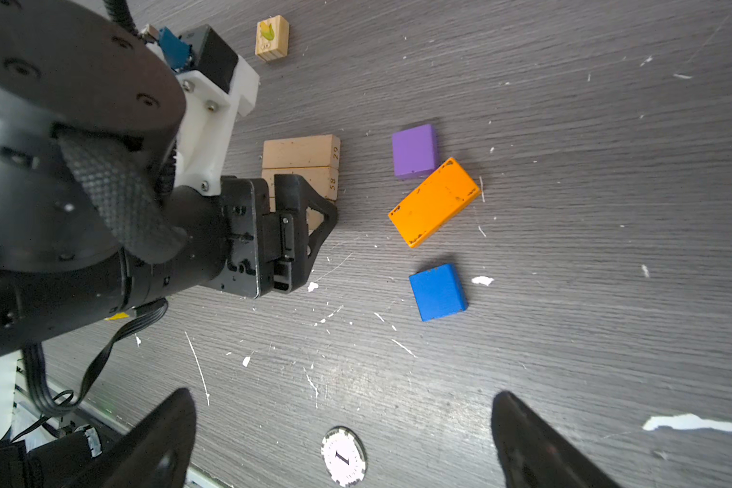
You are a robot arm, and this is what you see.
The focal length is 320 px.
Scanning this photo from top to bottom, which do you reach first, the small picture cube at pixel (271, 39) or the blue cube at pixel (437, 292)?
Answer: the small picture cube
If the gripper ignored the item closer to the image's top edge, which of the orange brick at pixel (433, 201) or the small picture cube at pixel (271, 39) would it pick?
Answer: the orange brick
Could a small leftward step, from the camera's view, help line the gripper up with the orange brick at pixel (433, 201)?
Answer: no
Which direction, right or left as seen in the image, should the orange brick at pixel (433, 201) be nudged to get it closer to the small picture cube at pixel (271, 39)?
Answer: left
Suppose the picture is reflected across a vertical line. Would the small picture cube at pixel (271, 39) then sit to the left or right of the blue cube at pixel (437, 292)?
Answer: right
